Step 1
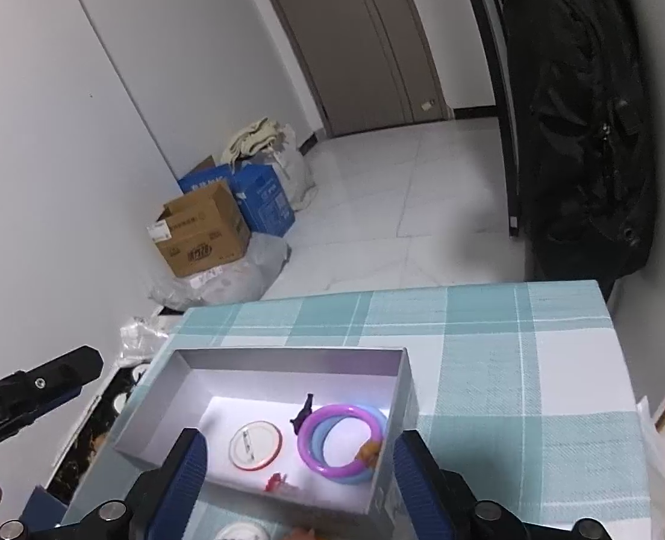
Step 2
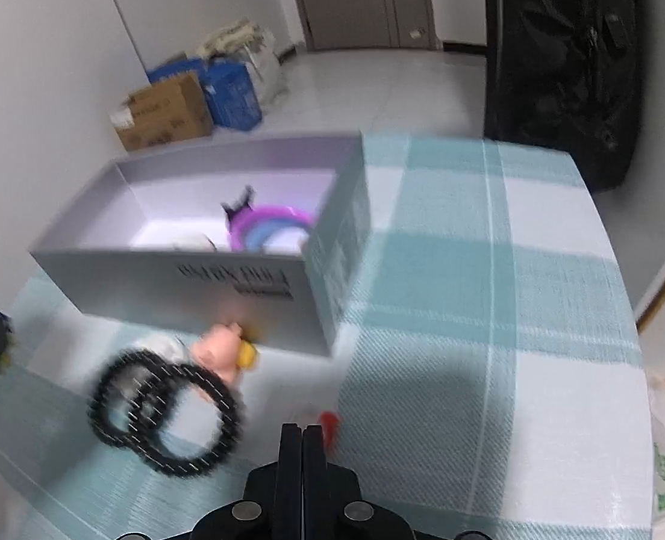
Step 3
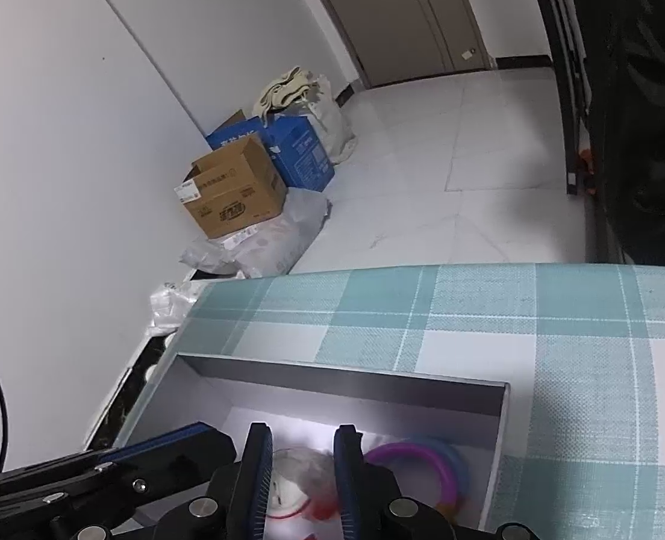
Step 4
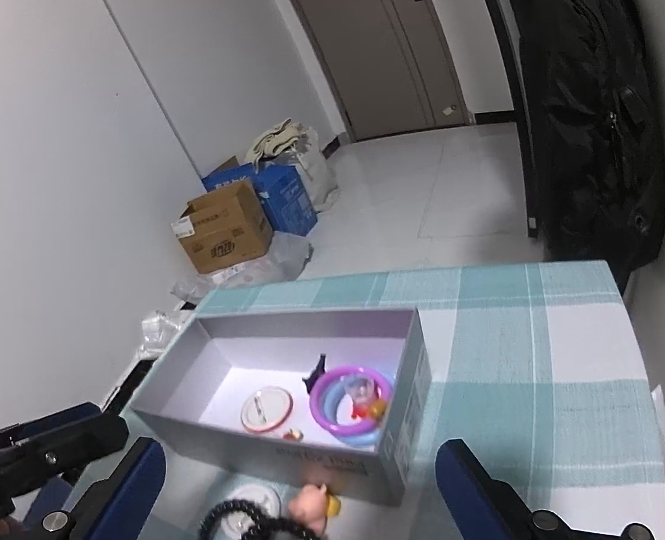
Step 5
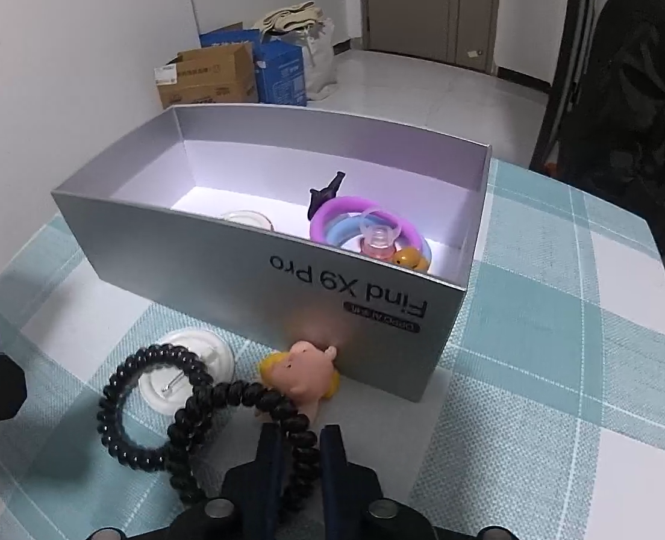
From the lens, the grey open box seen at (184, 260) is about 0.13 metres away.
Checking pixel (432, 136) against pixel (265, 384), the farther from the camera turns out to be pixel (432, 136).
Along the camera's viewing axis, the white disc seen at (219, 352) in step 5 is 0.15 metres out.
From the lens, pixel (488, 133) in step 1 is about 1.87 metres away.
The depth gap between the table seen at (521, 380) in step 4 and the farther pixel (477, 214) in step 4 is 1.04 metres.
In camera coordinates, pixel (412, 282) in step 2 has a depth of 0.19 metres.
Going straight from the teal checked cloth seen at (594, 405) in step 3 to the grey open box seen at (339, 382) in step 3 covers 0.13 metres.
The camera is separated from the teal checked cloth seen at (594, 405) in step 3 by 0.15 metres.
